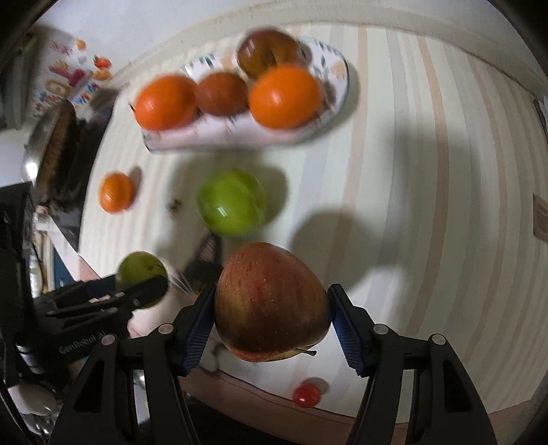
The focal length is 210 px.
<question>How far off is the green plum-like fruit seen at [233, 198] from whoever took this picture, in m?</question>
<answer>0.146 m.</answer>
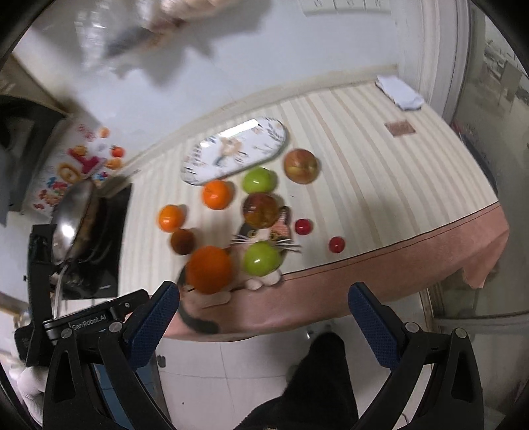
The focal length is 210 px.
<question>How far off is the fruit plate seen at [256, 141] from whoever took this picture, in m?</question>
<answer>0.466 m.</answer>
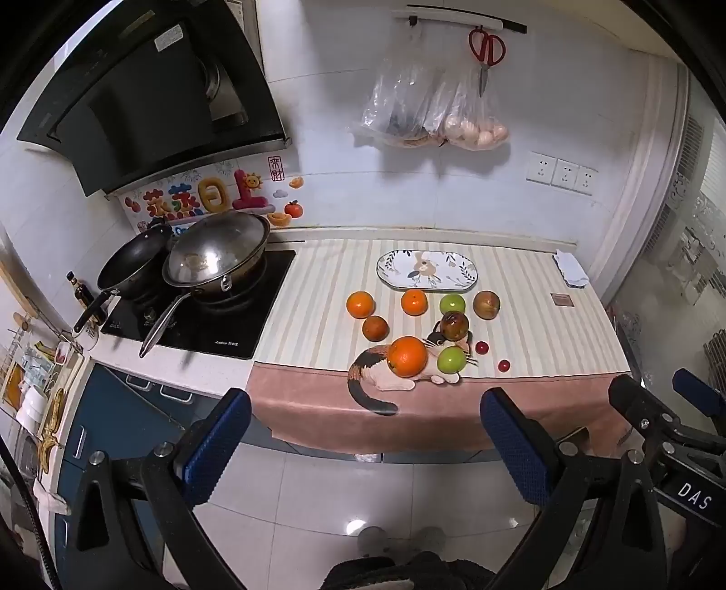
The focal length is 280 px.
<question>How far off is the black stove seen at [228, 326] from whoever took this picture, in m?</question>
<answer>0.659 m.</answer>
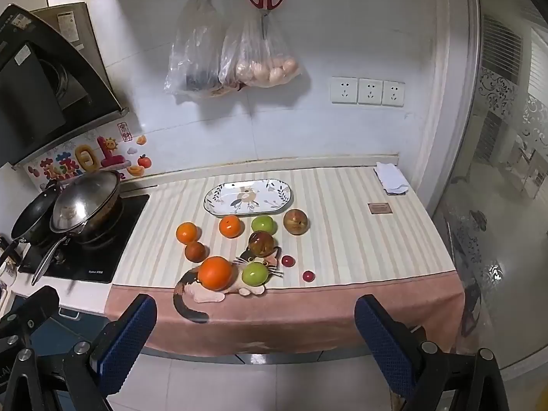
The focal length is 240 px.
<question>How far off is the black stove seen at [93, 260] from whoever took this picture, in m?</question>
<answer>0.679 m.</answer>
